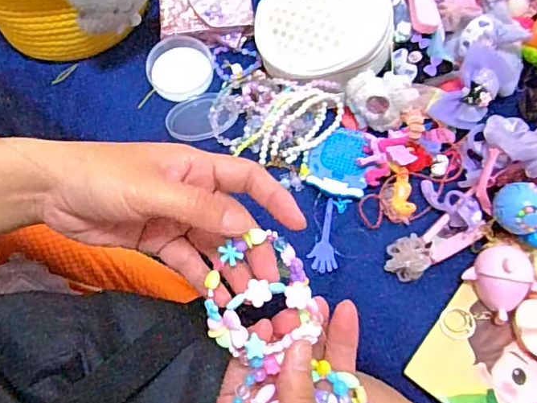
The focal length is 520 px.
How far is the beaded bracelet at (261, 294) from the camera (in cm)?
28.4
